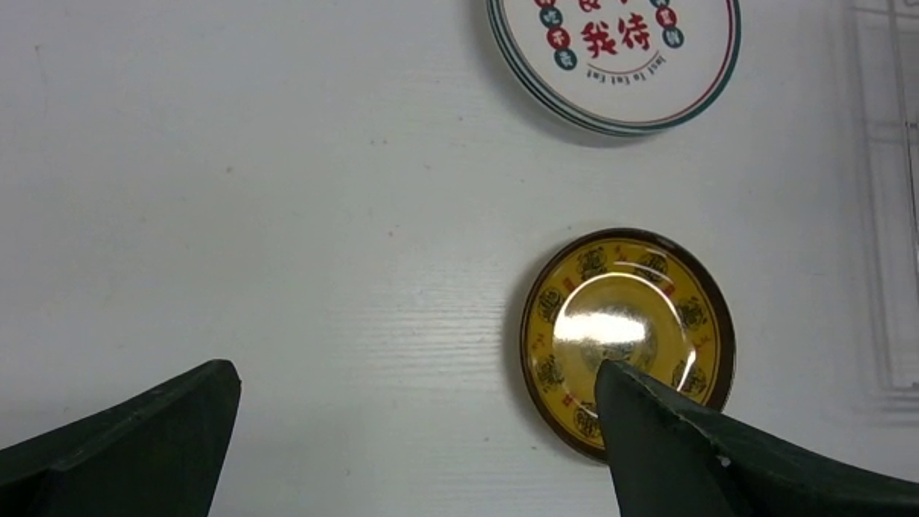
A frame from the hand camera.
[request] Should the camera swing right or left to carry the amber plate at pixel (623, 295) away from the centre of the view?
[reply] Left
[request] If the amber plate at pixel (623, 295) is the target, which direction of camera turn would worsen the aim, right or left?
[reply] Left
